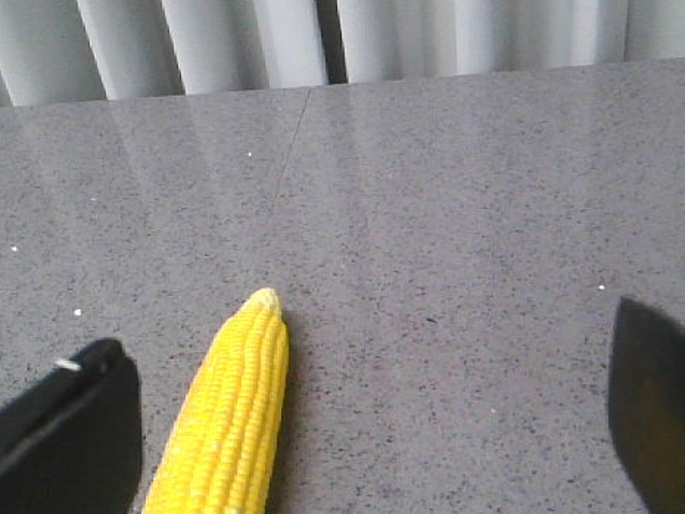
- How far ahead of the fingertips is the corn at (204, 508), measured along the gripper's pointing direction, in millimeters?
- 131 millimeters
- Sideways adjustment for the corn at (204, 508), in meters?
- Left 0.07 meters
